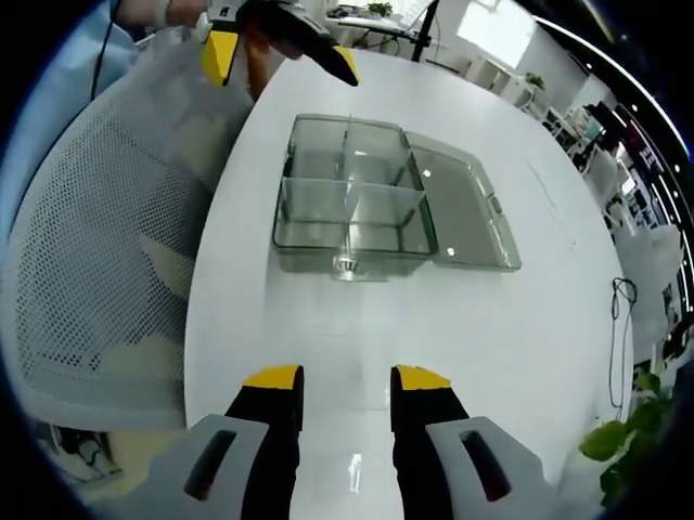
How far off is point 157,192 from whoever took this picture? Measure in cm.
16.3 centimetres.
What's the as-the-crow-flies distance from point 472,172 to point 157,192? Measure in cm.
approx 36.1 centimetres
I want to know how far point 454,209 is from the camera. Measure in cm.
Maybe 21.0 centimetres.
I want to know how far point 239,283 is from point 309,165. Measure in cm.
I get 14.6 centimetres.
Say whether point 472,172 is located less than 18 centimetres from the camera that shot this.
Nope.
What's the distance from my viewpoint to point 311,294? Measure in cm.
Somewhere near 18.0 centimetres.
